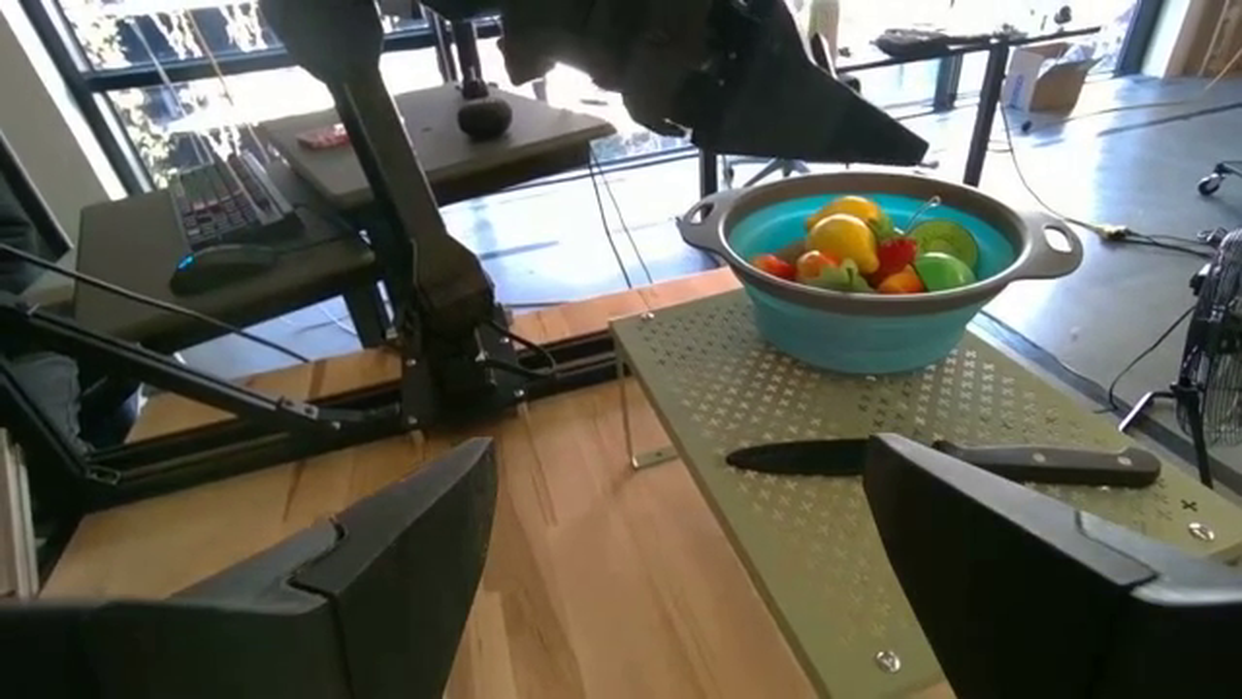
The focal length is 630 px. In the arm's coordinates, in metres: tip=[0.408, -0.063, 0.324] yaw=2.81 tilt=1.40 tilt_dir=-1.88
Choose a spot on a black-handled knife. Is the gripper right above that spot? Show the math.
Black-handled knife: pixel (817, 457)
Spot straight below the gripper: below the image
Error right in the image ≈ 0.072 m
Error up in the image ≈ 0.185 m
Image right, in the arm's axes = (cos(yaw), sin(yaw)) = (cos(2.81), sin(2.81)) = (-0.946, 0.326)
Image up, in the arm's axes = (-sin(yaw), cos(yaw)) = (-0.326, -0.946)
Move = error right × image right + error up × image up = 0.072 × (-0.946, 0.326) + 0.185 × (-0.326, -0.946) = (-0.128, -0.152) m
Target = tip + move = (0.408, -0.063) + (-0.128, -0.152) = (0.280, -0.215) m
Length of the move = √((-0.128)² + (-0.152)²) = 0.199 m
Lined up (within 0.02 m)? 0.199 ≥ 0.02, so no
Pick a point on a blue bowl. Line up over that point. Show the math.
Blue bowl: pixel (856, 332)
Spot straight below the gripper: below the image
Error right in the image ≈ 0.106 m
Error up in the image ≈ 0.239 m
Image right, in the arm's axes = (cos(yaw), sin(yaw)) = (cos(2.81), sin(2.81)) = (-0.946, 0.326)
Image up, in the arm's axes = (-sin(yaw), cos(yaw)) = (-0.326, -0.946)
Move = error right × image right + error up × image up = 0.106 × (-0.946, 0.326) + 0.239 × (-0.326, -0.946) = (-0.178, -0.192) m
Target = tip + move = (0.408, -0.063) + (-0.178, -0.192) = (0.230, -0.255) m
Length of the move = √((-0.178)² + (-0.192)²) = 0.262 m
Lined up before moving (within 0.02 m)? 0.262 ≥ 0.02, so no
